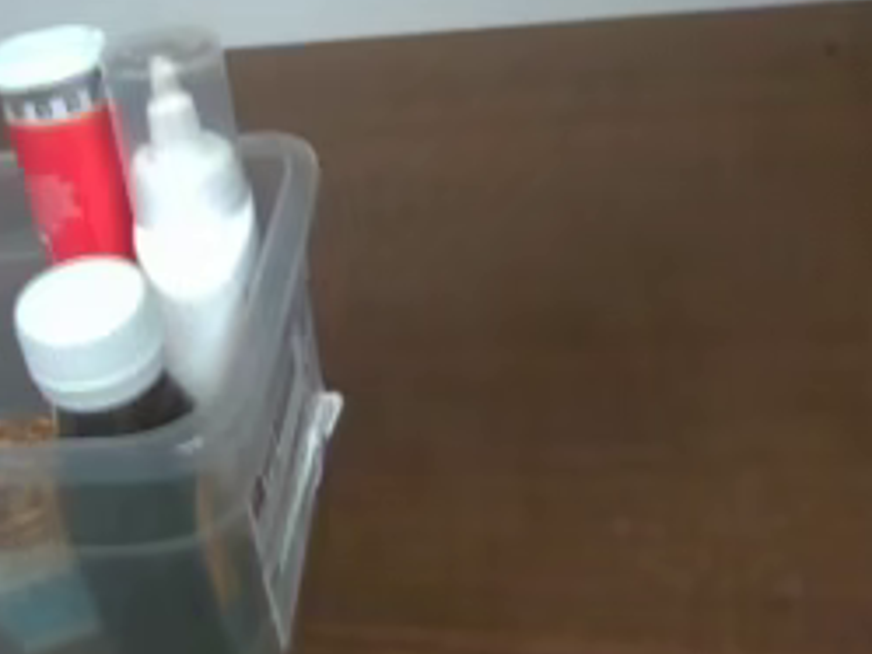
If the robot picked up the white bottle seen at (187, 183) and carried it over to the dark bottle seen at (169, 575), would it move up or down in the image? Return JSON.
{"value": "down"}

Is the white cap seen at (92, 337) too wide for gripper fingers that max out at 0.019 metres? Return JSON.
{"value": true}

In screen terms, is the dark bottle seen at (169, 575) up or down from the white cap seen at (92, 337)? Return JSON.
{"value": "down"}

